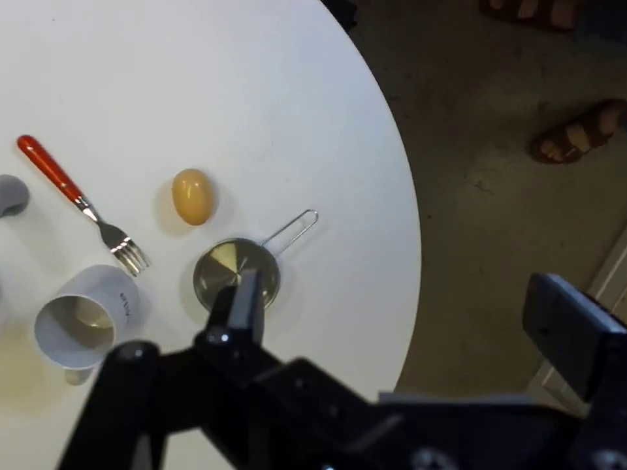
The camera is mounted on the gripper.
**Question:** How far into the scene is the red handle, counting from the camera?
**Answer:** 515 mm

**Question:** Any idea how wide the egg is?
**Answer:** 45 mm

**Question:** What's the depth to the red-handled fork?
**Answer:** 554 mm

